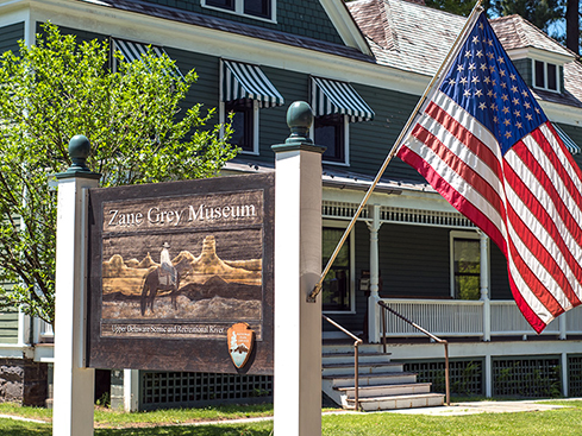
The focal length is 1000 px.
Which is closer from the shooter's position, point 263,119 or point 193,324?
point 193,324

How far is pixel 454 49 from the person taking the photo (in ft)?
27.7

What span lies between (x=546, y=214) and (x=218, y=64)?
12.1 meters

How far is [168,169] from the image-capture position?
39.4 ft

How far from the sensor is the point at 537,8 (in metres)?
39.7

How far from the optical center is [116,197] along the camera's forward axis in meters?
8.36

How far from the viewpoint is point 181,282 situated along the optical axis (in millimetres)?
7818

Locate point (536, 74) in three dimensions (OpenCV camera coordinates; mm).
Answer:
(6659, -3912, 27150)

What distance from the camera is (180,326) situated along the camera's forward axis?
7770mm

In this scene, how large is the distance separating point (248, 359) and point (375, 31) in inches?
738

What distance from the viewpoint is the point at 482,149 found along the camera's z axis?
8283 mm

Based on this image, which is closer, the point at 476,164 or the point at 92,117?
the point at 476,164

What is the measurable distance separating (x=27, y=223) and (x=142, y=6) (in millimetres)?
7985

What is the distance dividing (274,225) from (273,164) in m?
12.5

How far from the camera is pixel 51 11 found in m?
17.1

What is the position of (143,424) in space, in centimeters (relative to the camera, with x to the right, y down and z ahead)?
(-210, 294, 1423)

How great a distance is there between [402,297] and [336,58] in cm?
539

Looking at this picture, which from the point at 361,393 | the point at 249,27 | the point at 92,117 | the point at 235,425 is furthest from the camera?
the point at 249,27

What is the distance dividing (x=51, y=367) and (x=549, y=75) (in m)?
17.0

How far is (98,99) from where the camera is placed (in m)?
11.7

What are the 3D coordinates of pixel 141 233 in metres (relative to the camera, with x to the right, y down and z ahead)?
(-1.22, 0.13, 8.13)

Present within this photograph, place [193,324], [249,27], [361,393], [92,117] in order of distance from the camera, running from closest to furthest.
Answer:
[193,324], [92,117], [361,393], [249,27]

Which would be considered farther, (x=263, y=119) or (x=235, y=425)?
(x=263, y=119)
